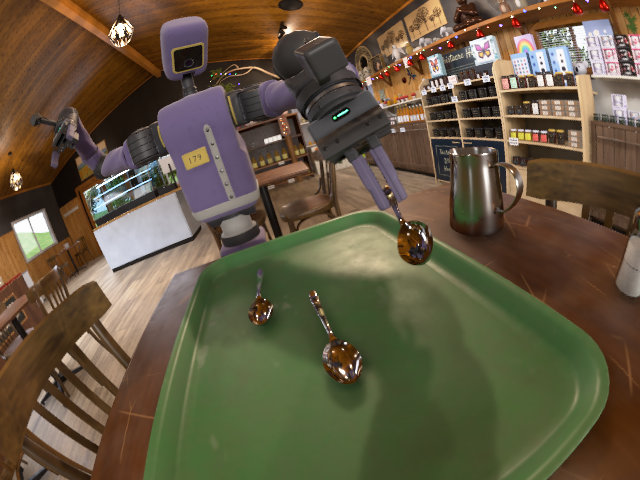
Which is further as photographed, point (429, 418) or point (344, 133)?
point (344, 133)

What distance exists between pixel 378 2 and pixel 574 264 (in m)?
4.466

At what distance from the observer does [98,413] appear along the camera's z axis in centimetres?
82.2

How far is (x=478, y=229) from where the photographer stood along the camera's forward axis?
29.0 cm

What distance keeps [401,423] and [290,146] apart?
565.7cm

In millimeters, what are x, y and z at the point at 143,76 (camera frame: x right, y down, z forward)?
(-4347, -4027, 4195)

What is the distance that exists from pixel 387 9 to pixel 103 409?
5.037 m

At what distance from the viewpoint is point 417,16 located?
2.477 metres

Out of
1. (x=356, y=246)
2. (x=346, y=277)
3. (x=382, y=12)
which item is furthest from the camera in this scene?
(x=382, y=12)

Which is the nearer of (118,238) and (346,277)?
(346,277)

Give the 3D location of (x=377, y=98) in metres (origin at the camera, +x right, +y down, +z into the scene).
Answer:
(1.236, -3.042, 4.737)

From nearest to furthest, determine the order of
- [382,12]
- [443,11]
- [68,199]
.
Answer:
[443,11] < [382,12] < [68,199]

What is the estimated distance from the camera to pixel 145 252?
3.421 metres

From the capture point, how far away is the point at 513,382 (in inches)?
4.48

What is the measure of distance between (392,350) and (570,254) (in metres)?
0.249

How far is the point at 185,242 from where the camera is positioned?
3.568m

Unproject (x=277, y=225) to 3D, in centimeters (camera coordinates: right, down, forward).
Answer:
(-31.7, -10.8, 185.9)

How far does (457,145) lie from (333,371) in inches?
114.58

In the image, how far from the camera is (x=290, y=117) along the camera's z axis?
18.098 feet

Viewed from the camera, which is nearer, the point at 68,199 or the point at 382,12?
the point at 382,12

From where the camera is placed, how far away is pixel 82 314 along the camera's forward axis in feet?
1.179

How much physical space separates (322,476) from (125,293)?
10.937ft

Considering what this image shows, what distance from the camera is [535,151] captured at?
1.707 meters
